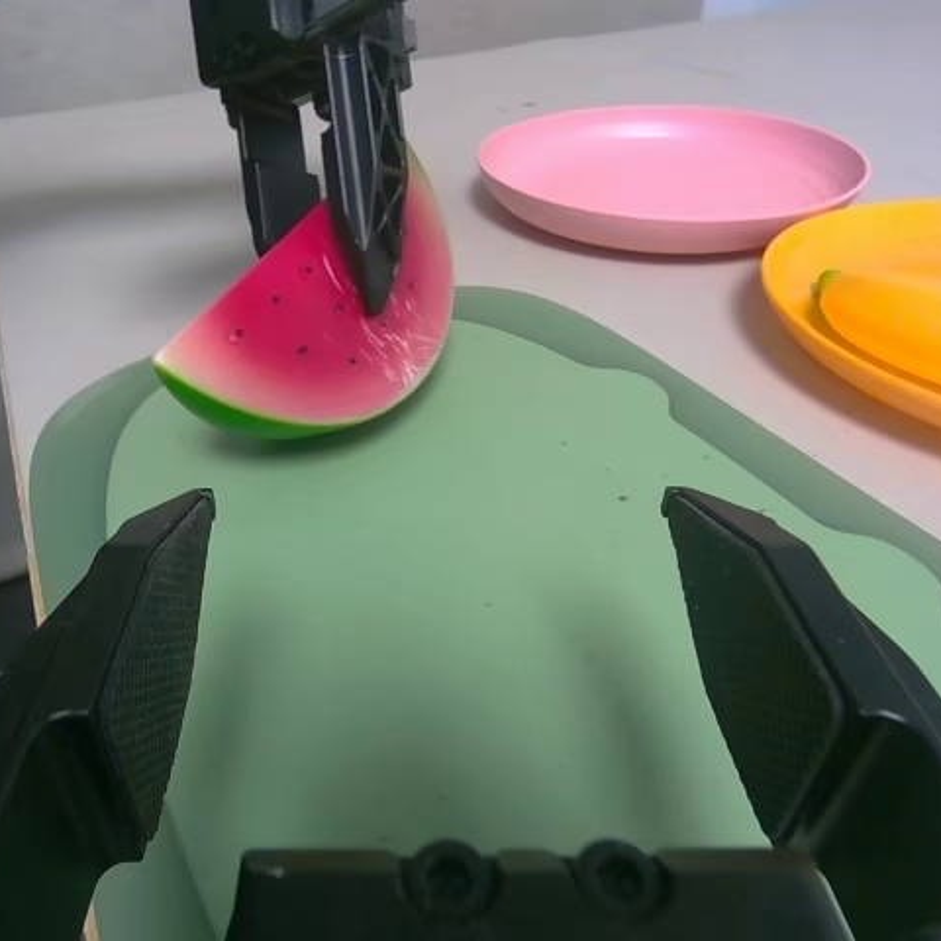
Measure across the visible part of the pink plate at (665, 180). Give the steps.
True span ≈ 18.5 cm
Edges: (487, 180), (867, 180)
Span in the image = 867 - 487 = 380 px
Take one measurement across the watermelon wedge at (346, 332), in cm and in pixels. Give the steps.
True span ≈ 6.3 cm
Edges: (271, 251), (405, 397)
Span in the image = √((405 - 271)² + (397 - 251)²) = 198 px
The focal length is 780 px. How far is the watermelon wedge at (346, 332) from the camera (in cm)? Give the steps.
Depth = focal length × true span / span in the image = 780 × 6.3 / 198 = 24.8 cm
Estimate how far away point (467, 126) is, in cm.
53.1
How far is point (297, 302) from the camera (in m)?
0.239
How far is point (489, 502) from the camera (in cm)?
23.7
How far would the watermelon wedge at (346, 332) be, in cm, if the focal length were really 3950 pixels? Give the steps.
Depth = focal length × true span / span in the image = 3950 × 6.3 / 198 = 125.7 cm
